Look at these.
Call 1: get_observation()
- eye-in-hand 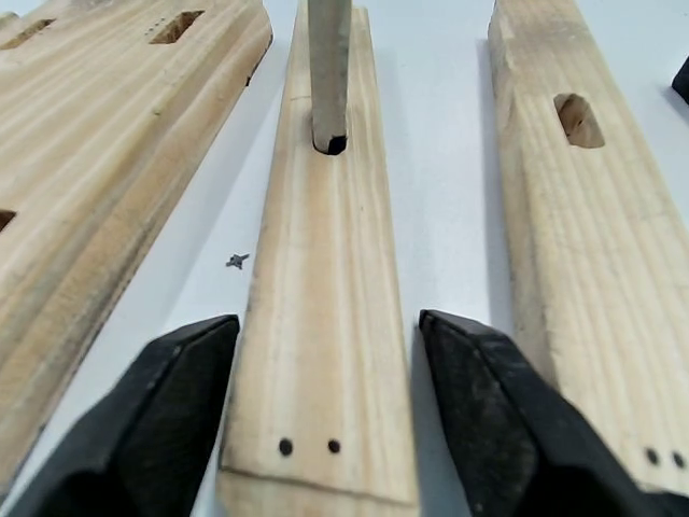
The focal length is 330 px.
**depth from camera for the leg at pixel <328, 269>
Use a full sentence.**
The camera sees the leg at pixel <328, 269> at a depth of 95 millimetres.

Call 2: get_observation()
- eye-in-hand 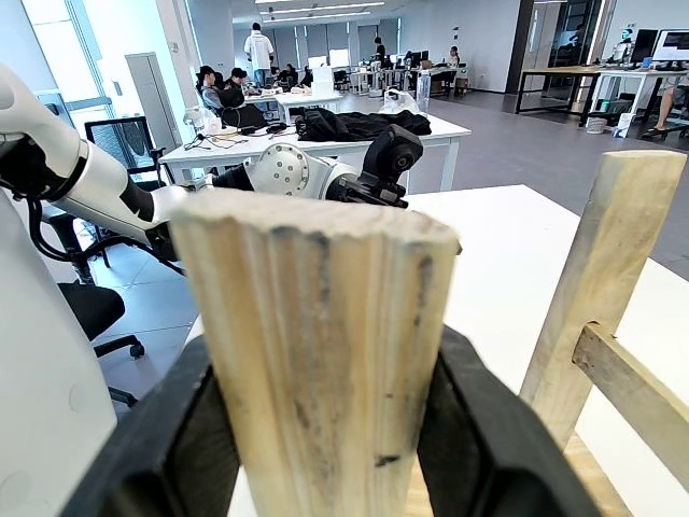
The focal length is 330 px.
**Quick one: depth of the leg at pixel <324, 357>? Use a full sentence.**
Relative to the camera, the leg at pixel <324, 357> sits at a depth of 63 millimetres.

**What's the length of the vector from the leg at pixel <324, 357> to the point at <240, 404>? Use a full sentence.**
A straight line from the leg at pixel <324, 357> to the point at <240, 404> would be 22 millimetres long.

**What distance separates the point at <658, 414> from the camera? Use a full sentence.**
By my estimate, the point at <658, 414> is 145 millimetres from the camera.

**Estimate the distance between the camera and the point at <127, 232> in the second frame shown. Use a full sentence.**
In camera coordinates, the point at <127, 232> in the second frame shown has a depth of 371 millimetres.

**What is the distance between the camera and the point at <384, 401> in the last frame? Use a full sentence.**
The distance between the lens and the point at <384, 401> in the last frame is 67 millimetres.

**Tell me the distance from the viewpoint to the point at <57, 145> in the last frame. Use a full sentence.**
The distance between the camera and the point at <57, 145> in the last frame comes out to 300 millimetres.

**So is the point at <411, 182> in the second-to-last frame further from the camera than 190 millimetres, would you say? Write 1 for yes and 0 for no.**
0

